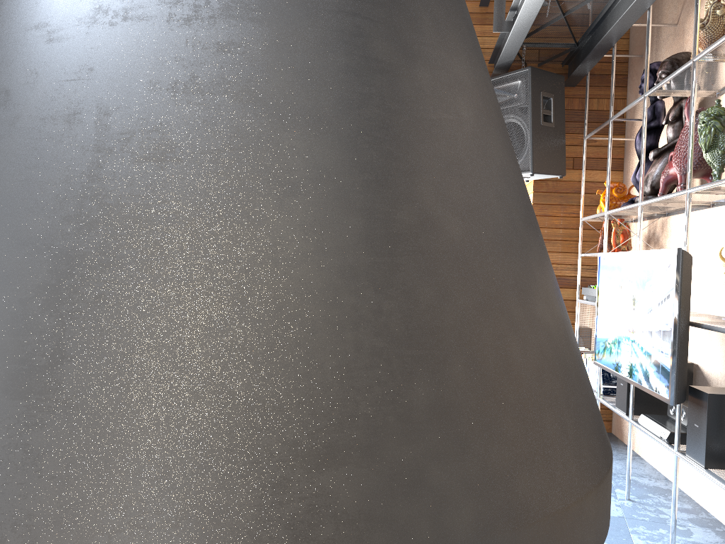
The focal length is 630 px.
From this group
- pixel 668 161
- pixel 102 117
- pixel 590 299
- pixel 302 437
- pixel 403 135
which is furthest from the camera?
pixel 590 299

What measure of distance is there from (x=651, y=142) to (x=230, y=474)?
12.2ft

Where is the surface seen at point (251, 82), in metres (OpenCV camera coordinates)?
(-0.11, -0.19, 0.63)

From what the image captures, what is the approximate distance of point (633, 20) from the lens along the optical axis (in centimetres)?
342

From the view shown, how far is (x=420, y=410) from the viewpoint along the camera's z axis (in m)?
0.58

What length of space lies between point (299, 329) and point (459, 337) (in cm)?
17

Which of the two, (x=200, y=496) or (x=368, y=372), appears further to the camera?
(x=368, y=372)

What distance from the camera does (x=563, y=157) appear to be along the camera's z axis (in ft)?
14.2

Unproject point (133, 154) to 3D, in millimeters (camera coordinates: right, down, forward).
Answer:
(-216, -109, 591)

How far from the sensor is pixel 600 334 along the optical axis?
11.5 feet

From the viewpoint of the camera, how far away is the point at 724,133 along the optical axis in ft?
8.27

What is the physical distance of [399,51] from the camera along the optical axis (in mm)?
719

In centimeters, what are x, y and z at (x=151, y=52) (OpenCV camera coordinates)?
(-21, -22, 63)

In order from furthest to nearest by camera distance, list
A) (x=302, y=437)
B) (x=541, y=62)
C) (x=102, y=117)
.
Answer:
(x=541, y=62), (x=102, y=117), (x=302, y=437)

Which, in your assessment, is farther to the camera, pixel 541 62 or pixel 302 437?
pixel 541 62

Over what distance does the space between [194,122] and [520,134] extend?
3.80m

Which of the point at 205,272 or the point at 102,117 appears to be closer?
the point at 205,272

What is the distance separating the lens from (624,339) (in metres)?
3.11

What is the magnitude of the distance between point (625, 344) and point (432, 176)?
8.99 feet

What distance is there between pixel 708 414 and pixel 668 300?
475 mm

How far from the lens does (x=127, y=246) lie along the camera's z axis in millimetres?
561

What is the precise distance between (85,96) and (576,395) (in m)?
0.64

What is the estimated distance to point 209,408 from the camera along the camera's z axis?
0.52 meters
